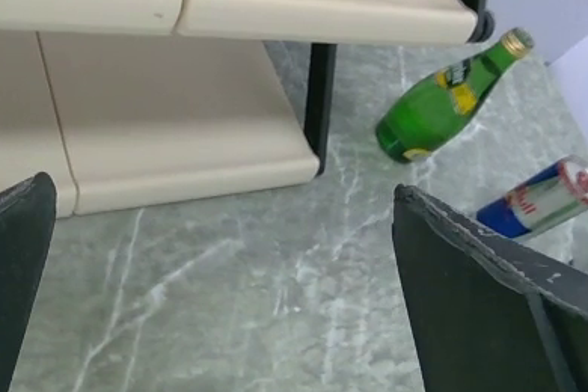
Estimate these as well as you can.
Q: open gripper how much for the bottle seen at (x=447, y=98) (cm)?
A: Roughly 5.3 cm.
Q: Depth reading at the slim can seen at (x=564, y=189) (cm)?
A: That's 55.3 cm.
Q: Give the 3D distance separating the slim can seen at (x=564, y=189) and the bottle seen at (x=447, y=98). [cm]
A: Around 13.7 cm.
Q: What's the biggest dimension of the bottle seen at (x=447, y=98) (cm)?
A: I make the bottle seen at (x=447, y=98) about 18.7 cm.
